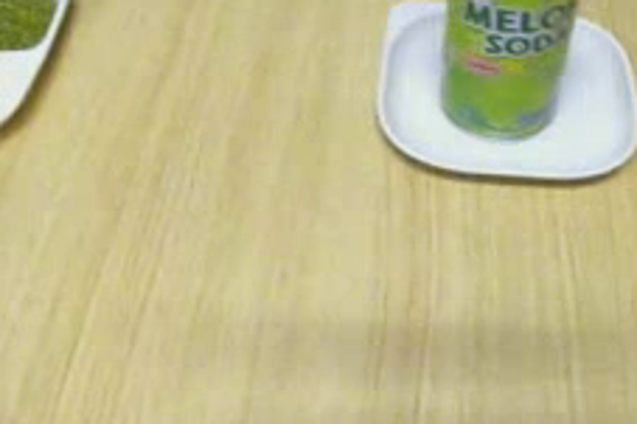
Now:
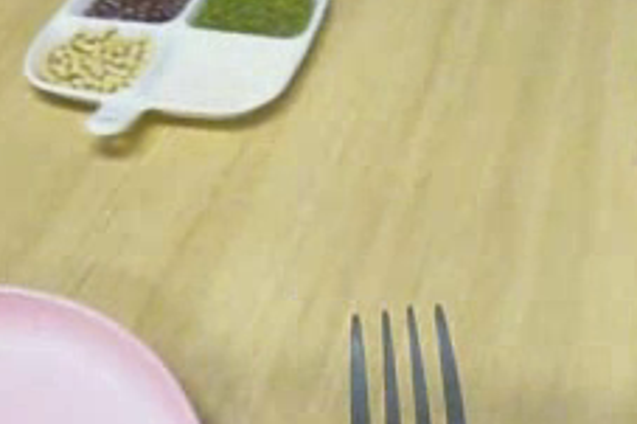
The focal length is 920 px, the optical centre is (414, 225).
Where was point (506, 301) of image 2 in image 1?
[239, 280]
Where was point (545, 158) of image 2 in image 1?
[276, 131]
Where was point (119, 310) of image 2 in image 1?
out of view
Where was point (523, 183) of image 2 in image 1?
[253, 160]
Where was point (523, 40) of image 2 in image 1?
[258, 13]
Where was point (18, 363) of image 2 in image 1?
out of view
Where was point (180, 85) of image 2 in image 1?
out of view
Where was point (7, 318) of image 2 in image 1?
out of view
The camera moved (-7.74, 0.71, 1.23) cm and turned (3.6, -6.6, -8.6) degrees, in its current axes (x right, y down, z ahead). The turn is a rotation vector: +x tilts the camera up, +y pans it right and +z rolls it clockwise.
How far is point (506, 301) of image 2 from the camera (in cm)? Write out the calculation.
Same point in image 1: (239, 280)
Lens distortion: too large to triangulate
Depth: about 39.7 cm
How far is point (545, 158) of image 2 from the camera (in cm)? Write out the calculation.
Same point in image 1: (276, 131)
Lens distortion: too large to triangulate
Depth: about 46.8 cm
